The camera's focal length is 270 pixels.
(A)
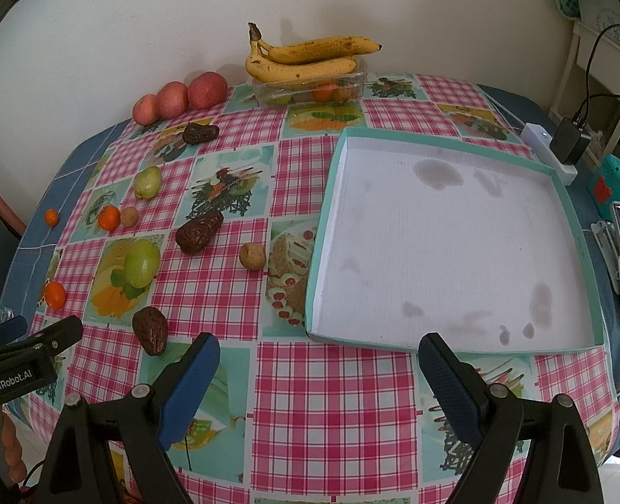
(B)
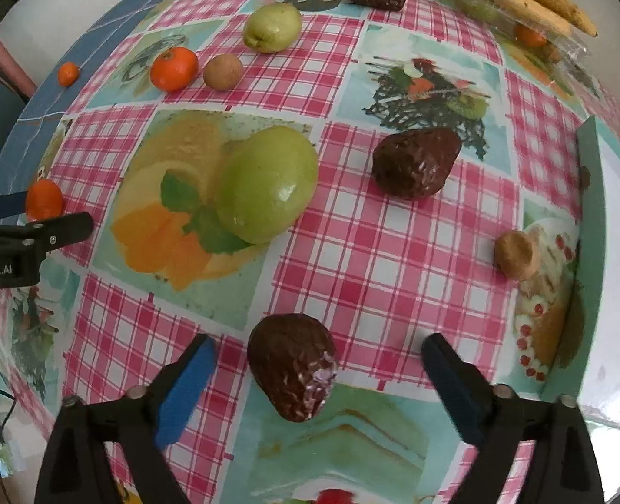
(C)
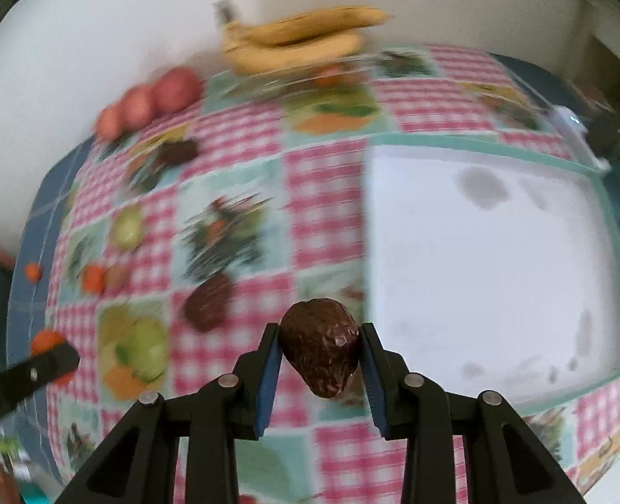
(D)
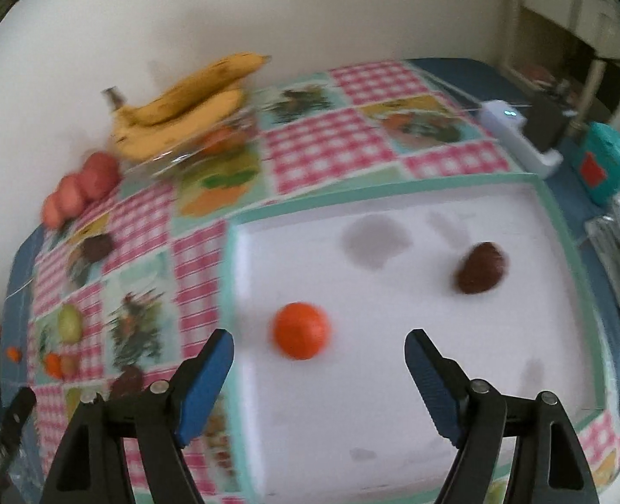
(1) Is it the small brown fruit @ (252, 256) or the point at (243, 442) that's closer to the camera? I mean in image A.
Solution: point at (243, 442)
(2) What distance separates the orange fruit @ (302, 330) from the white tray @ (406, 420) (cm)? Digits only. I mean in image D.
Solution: 9.9
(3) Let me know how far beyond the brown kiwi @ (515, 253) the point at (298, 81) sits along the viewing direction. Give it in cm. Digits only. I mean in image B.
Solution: 4.6
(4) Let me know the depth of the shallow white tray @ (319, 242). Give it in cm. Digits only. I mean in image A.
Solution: 21.3
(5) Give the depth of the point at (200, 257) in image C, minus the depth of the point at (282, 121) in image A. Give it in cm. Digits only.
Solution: -12.2
